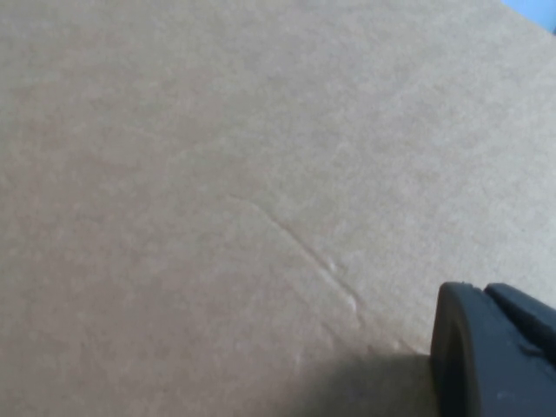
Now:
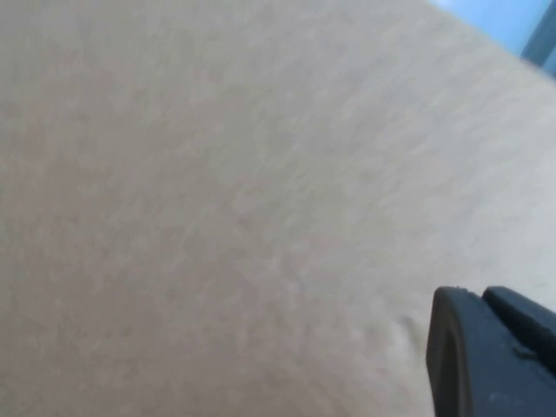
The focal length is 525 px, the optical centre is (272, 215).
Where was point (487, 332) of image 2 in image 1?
on the gripper
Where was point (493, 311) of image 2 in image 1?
on the gripper
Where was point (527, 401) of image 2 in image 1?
on the gripper
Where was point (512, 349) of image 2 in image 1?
on the gripper
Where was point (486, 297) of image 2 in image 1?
on the gripper
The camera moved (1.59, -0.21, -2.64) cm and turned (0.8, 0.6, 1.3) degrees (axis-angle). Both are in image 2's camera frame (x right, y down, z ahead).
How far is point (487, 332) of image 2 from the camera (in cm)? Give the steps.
Match in image 1: it moves with the camera, so can't triangulate
Depth by eye ≈ 9.0 cm
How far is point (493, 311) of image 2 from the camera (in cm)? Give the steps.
Match in image 1: it moves with the camera, so can't triangulate
Depth by eye ≈ 9.9 cm
